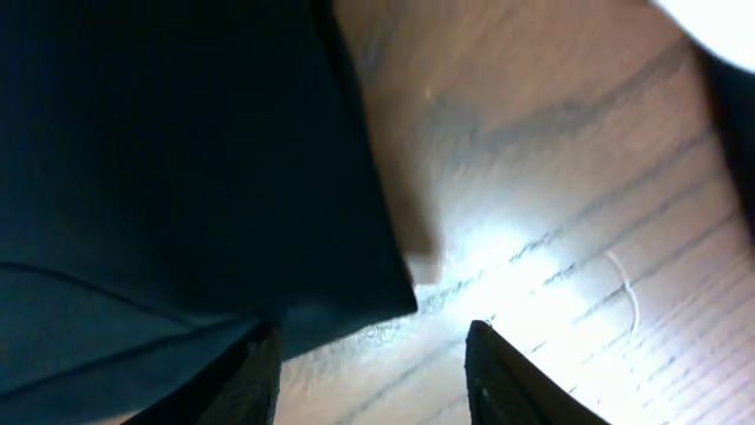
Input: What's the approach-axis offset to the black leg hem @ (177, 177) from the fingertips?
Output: 2.1 centimetres
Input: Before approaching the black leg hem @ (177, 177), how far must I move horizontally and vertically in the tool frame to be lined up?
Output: left 5.1 centimetres and up 3.8 centimetres
